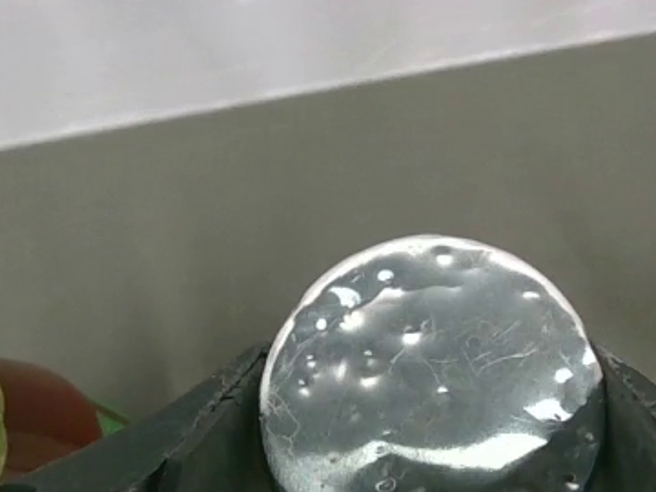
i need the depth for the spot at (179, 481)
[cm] 8.8 centimeters
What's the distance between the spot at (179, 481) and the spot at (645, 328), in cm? 25.1 centimeters
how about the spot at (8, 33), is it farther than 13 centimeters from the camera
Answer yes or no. Yes
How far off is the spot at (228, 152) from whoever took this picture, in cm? 32.5 centimeters
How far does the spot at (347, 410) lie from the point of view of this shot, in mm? 109 millimeters
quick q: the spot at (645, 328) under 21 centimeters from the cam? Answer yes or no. No
